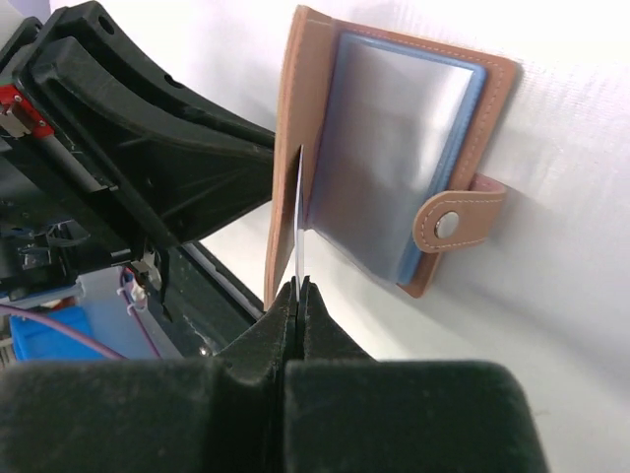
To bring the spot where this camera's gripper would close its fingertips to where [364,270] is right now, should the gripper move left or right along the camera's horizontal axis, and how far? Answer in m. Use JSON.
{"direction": "right", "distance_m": 0.029}

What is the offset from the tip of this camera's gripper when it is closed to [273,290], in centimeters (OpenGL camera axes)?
(-1.2, -0.1, -0.6)

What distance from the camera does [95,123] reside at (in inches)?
5.67

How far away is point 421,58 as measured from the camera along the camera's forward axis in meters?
0.139

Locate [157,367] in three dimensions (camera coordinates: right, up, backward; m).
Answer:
(-0.014, -0.011, -0.034)

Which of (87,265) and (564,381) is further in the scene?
(87,265)

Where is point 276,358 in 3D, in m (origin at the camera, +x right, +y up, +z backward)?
(-0.008, -0.024, -0.079)

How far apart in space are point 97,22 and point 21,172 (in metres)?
0.069

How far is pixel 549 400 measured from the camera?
149mm

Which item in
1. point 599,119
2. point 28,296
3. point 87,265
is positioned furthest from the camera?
point 87,265

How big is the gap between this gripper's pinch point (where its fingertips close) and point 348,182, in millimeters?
57

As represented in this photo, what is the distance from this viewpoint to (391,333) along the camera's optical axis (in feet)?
0.657

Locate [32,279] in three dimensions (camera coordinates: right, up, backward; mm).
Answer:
(-270, -39, -362)

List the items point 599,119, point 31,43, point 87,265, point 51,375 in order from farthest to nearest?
point 87,265, point 31,43, point 599,119, point 51,375

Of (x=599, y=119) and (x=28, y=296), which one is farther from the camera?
(x=28, y=296)

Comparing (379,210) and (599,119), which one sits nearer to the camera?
(599,119)

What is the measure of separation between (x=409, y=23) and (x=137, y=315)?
485mm

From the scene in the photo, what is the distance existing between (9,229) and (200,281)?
7.18 inches

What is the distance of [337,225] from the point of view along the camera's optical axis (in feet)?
0.623

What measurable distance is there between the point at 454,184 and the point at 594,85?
5.0 centimetres

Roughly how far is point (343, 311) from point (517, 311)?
0.097 m

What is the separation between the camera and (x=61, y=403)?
0.032 m

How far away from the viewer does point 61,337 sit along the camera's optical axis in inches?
27.86

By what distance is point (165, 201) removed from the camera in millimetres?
181

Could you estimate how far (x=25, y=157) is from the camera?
138mm

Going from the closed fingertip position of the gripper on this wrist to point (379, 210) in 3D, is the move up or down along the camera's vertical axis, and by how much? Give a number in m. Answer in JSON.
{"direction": "up", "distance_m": 0.032}

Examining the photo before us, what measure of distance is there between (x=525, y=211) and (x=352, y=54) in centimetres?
9.2
